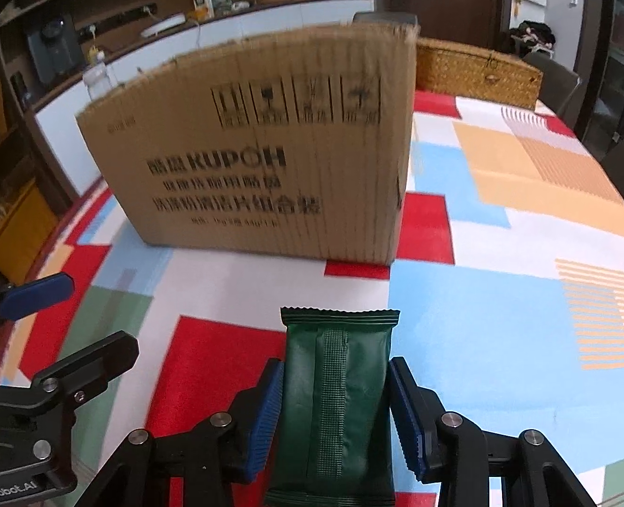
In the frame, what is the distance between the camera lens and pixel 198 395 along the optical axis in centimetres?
16.1

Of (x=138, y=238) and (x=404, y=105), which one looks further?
(x=138, y=238)

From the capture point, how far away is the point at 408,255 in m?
0.208

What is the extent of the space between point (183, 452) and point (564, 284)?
0.268 m

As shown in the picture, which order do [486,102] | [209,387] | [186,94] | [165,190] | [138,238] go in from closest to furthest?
[186,94]
[209,387]
[165,190]
[138,238]
[486,102]

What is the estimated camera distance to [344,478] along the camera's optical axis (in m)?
0.082

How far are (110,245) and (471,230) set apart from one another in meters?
0.375

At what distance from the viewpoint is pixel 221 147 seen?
150 millimetres

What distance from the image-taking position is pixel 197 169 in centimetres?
16.7

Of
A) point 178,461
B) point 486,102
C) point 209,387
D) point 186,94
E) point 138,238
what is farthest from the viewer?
point 486,102

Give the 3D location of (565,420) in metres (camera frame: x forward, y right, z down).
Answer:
(0.106, 0.161, 0.102)

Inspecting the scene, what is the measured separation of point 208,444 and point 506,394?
6.52 inches

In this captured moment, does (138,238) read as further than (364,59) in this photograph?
Yes

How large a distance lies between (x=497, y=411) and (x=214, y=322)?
7.74 inches

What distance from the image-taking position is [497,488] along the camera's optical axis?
0.094 m

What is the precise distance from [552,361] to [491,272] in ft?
0.273

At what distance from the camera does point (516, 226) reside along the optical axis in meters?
0.214

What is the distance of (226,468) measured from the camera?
2.28 inches

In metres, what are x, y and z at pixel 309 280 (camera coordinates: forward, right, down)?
(0.207, -0.002, 0.019)

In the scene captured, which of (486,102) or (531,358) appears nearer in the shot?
(531,358)

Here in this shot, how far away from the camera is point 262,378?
0.099 m

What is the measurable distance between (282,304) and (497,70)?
0.543m

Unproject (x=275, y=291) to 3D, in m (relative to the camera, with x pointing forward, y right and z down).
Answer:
(0.205, -0.026, 0.027)
